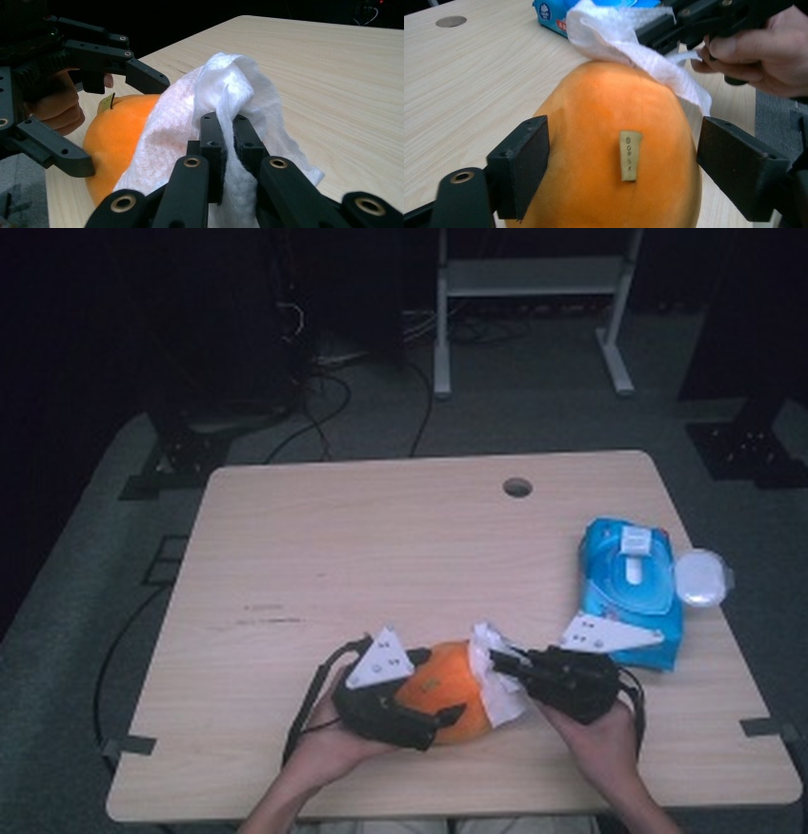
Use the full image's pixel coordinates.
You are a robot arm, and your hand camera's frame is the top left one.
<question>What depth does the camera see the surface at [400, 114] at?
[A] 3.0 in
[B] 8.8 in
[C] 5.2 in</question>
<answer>[B]</answer>
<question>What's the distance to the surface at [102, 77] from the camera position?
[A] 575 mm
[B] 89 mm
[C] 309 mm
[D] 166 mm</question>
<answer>[D]</answer>
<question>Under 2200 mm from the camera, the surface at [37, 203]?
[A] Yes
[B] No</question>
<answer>[A]</answer>
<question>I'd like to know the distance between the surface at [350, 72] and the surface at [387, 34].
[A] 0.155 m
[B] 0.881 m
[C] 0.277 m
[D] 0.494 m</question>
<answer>[A]</answer>
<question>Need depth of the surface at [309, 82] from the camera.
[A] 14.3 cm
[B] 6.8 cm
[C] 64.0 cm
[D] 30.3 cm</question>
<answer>[D]</answer>
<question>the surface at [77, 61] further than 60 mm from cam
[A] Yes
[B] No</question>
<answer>[A]</answer>
